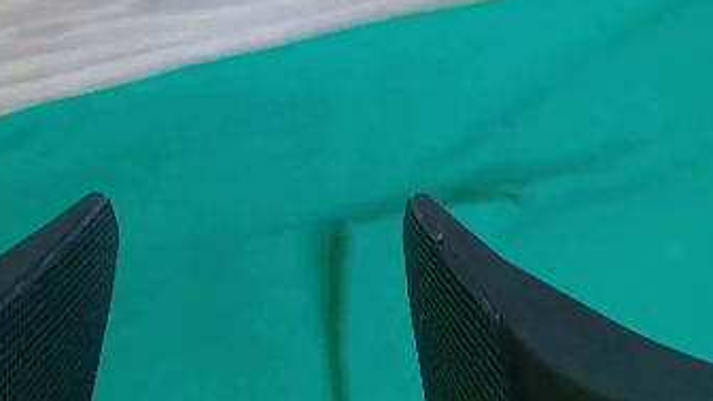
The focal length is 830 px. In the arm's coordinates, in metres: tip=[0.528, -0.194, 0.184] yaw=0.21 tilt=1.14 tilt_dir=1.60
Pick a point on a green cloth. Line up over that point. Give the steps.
Green cloth: at (705, 138)
Where the gripper would land: (105, 245)
Offset right in the image ≈ 0.295 m
Offset up in the image ≈ 0.057 m
Image right, in the arm's axes = (cos(yaw), sin(yaw)) = (cos(0.21), sin(0.21)) = (0.978, 0.208)
Image up, in the arm's axes = (-sin(yaw), cos(yaw)) = (-0.208, 0.978)
Move = offset right × image right + offset up × image up = 0.295 × (0.978, 0.208) + 0.057 × (-0.208, 0.978) = (0.277, 0.117) m
Target = tip + move = (0.528, -0.194) + (0.277, 0.117) = (0.805, -0.077) m
Distance to move = √(0.277² + 0.117²) = 0.301 m
Lined up before moving (within 0.02 m)? 0.301 ≥ 0.02, so no
